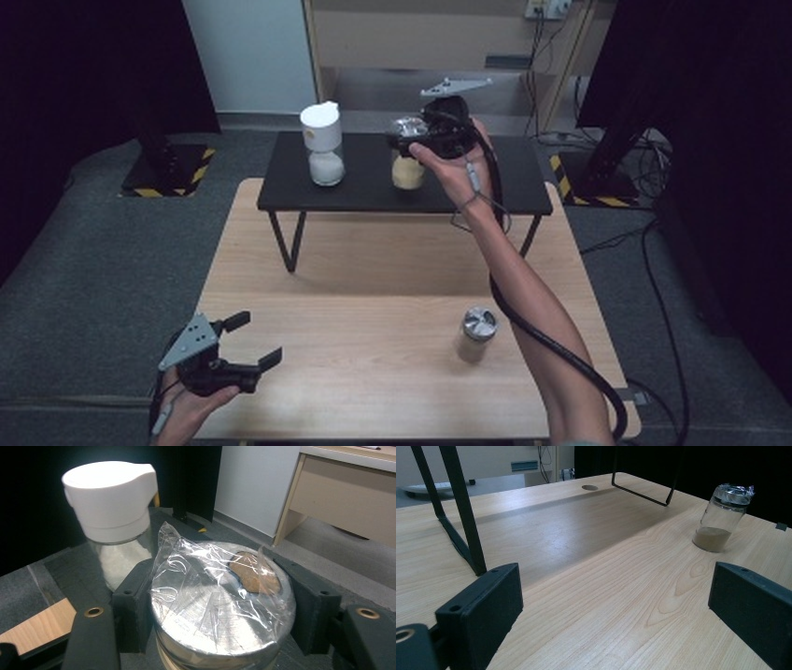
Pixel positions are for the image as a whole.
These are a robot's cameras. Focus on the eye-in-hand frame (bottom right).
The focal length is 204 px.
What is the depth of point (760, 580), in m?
0.08
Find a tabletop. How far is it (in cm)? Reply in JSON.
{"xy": [583, 586], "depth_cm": 32.2}
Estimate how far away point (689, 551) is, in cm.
43.6
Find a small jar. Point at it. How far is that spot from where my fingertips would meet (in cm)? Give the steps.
Where the fingertips would meet: pixel (611, 572), depth: about 11.4 cm
Small jar: pixel (720, 516), depth: about 40.5 cm
Ahead = object depth - fingertip depth = 40.5 - 11.4 = 29.1 cm
Right of the fingertips: about 24.5 cm
Down from the fingertips: about -9.2 cm
Straight-line distance = sqrt(ahead^2 + right^2 + down^2) = sqrt(29.1^2 + 24.5^2 + (-9.2)^2) = 39.1 cm
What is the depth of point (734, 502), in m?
0.38
